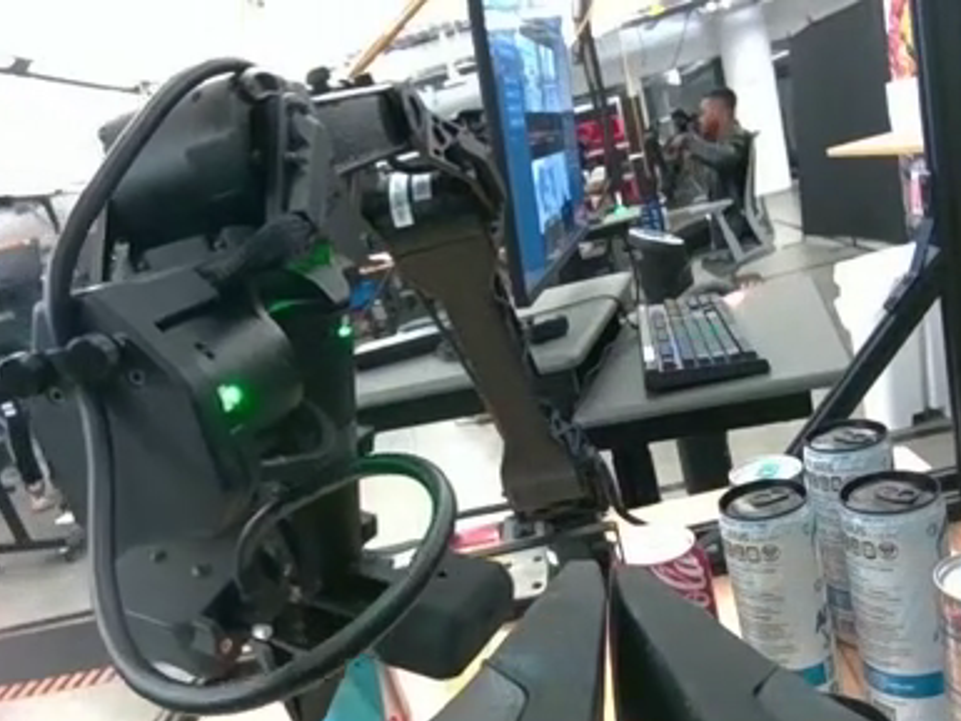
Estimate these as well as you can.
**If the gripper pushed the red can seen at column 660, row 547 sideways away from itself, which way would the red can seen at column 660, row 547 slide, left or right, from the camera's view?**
right

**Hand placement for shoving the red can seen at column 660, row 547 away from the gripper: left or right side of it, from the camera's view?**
left

